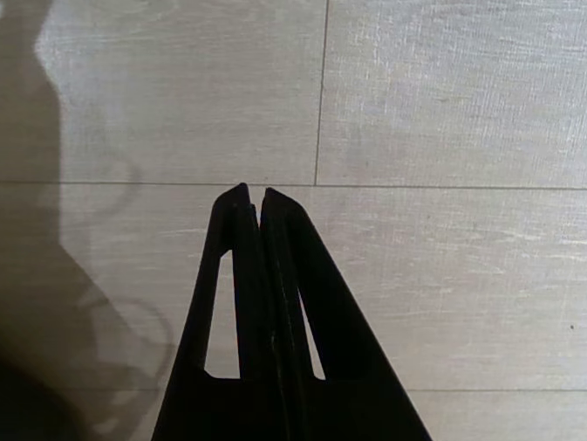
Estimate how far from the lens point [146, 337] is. 0.49 metres from the camera.
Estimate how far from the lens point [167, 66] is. 0.43 metres from the camera.
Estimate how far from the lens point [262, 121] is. 0.45 metres from the camera.
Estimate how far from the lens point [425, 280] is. 0.51 metres from the camera.
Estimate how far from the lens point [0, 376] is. 0.46 metres from the camera.
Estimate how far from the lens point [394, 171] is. 0.48 metres from the camera.
